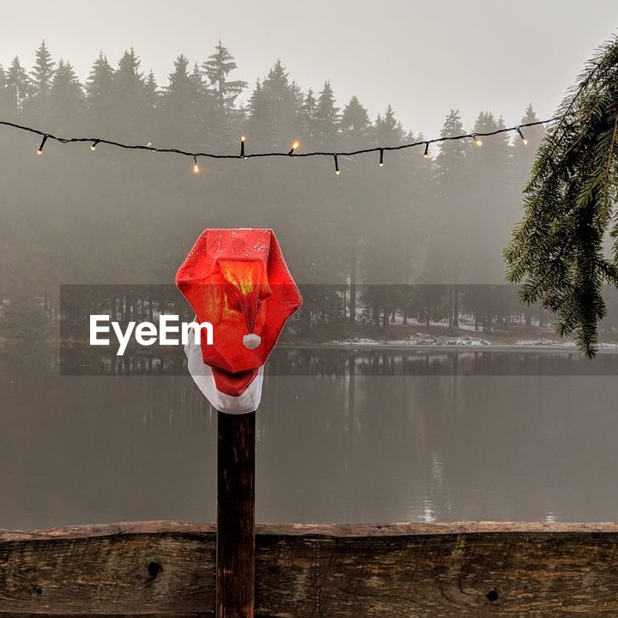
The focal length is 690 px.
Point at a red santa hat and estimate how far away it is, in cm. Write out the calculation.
Location: (235, 312)
Opposite edges: (231, 411), (241, 228)
Span in pixels = √((241 - 231)² + (411 - 228)²) = 183 px
Actual span ≈ 38.0 cm
Distance = focal length · actual span / span in pixels = 690 · 38.0 / 183 = 143.3 cm
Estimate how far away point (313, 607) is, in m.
1.536
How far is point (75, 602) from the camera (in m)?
1.542
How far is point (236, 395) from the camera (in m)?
1.431
